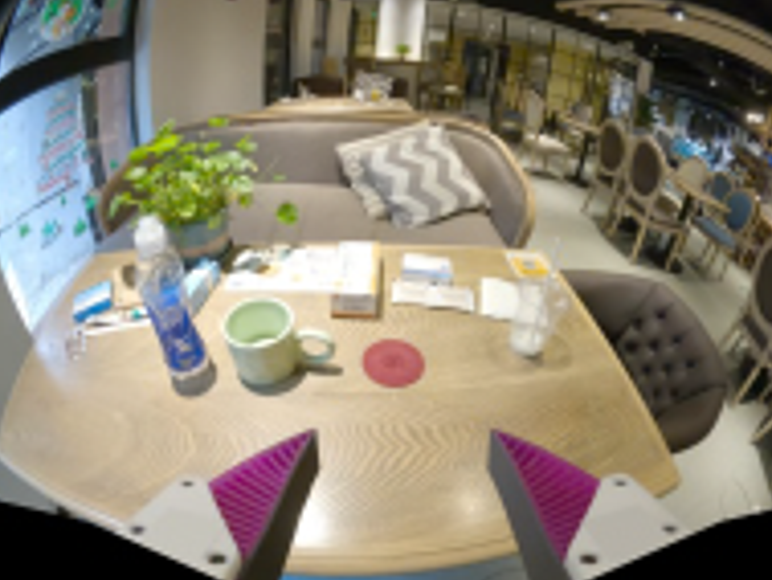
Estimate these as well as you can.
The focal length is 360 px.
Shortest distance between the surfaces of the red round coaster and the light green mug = 49mm
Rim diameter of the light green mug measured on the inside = 96mm
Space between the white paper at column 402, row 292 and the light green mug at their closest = 176mm
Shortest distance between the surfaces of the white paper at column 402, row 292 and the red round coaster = 102mm
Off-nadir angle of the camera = 53°
